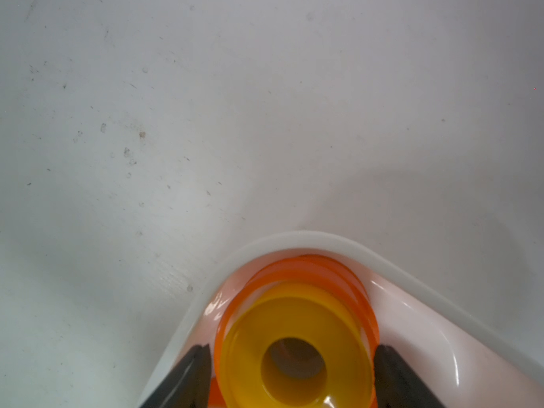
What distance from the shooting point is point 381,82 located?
0.15 metres

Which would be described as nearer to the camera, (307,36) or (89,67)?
(307,36)

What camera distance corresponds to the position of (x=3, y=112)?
186 millimetres

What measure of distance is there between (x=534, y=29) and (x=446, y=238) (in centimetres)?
11.5

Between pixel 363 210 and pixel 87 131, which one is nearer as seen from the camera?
pixel 363 210

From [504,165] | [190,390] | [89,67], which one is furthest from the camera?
[89,67]

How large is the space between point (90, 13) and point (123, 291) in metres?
0.17

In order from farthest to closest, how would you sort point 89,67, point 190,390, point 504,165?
point 89,67 → point 504,165 → point 190,390

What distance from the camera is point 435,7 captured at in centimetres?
14.5

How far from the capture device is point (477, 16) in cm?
14.2

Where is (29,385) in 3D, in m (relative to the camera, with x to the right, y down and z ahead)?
(-0.167, 0.118, 0.192)

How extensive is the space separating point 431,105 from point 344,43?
59 mm

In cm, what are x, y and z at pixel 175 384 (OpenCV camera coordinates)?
(-2.7, 4.8, 7.6)

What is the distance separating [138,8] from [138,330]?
189mm

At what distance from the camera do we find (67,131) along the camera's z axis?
0.18 m

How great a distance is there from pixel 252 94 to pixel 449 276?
151 millimetres

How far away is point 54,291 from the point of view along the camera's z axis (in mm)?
186

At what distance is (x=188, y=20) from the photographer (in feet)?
0.54

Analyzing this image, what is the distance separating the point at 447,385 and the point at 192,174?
19.1 centimetres

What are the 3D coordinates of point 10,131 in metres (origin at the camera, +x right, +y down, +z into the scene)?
(-0.172, -0.045, 0.186)

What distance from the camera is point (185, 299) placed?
0.17 meters

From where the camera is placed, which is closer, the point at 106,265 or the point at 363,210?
the point at 363,210

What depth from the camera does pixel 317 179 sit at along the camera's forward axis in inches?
6.16
